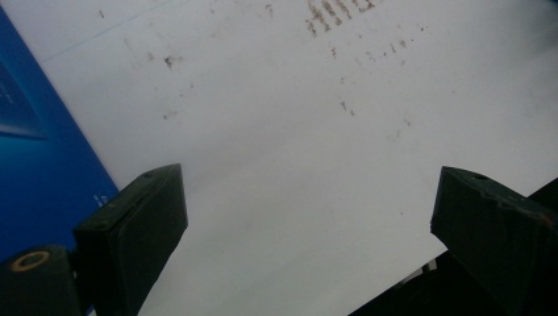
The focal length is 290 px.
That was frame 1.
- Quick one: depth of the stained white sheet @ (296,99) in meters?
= 0.235
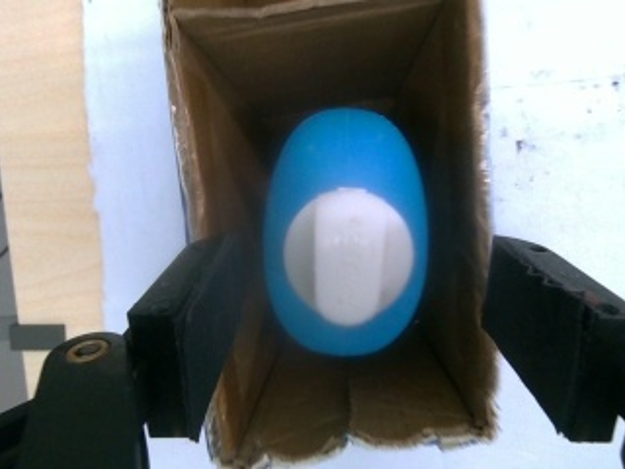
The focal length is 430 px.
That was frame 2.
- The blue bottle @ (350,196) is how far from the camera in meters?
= 0.105
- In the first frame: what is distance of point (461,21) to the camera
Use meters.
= 0.254
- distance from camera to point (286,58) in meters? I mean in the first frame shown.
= 0.233
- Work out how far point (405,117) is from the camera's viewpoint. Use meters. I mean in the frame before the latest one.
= 0.250
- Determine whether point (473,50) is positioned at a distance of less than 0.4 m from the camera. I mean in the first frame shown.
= Yes
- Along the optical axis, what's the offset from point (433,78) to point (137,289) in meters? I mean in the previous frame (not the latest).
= -0.184
